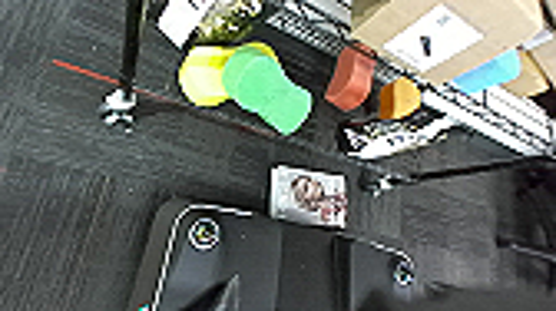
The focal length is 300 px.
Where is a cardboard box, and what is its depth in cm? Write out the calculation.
Pixel: (421, 28)
Endpoints: (359, 41), (524, 41)
Apparent span = 524 - 359 = 165 px
Physical span: about 18.6 cm
Depth = focal length * physical span / apparent span = 300 * 18.6 / 165 = 33.8 cm
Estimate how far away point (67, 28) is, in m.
0.75
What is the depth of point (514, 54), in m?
0.45
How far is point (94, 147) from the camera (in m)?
0.74
